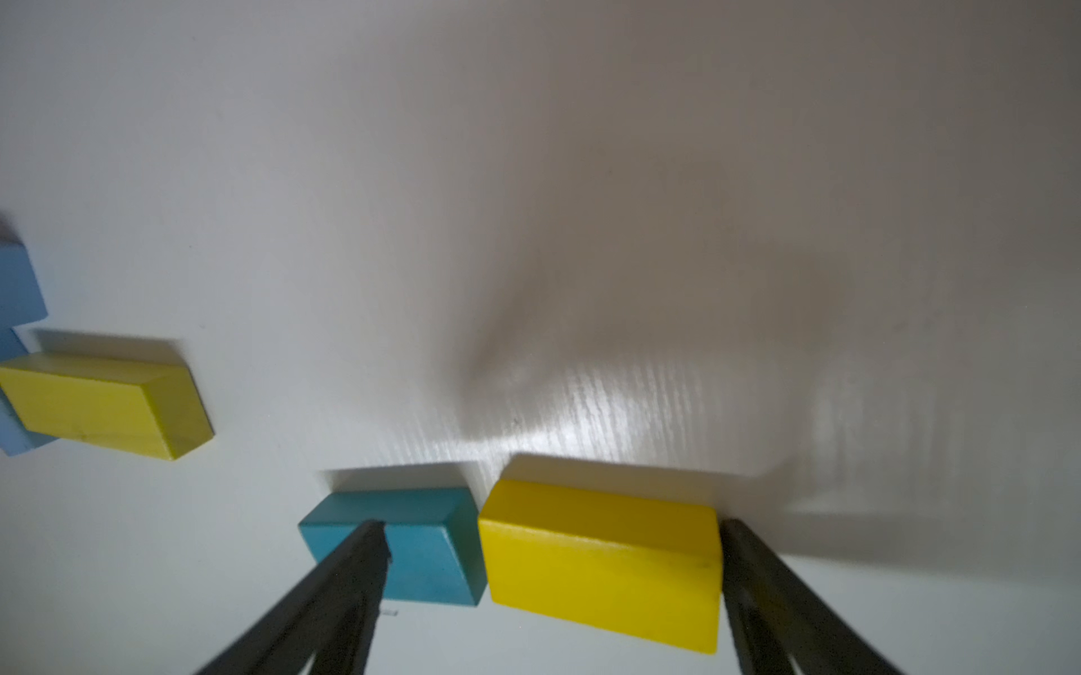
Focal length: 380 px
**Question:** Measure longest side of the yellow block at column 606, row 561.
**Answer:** 5.7 centimeters

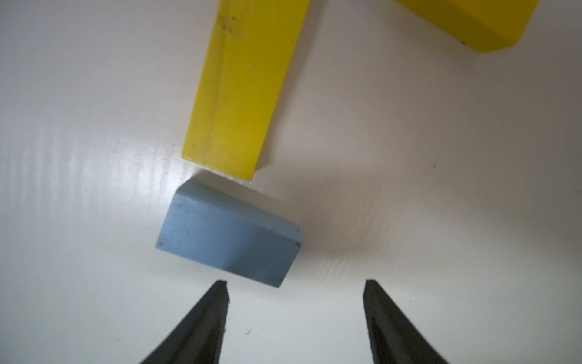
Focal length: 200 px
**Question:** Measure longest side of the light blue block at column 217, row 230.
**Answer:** 6.0 centimeters

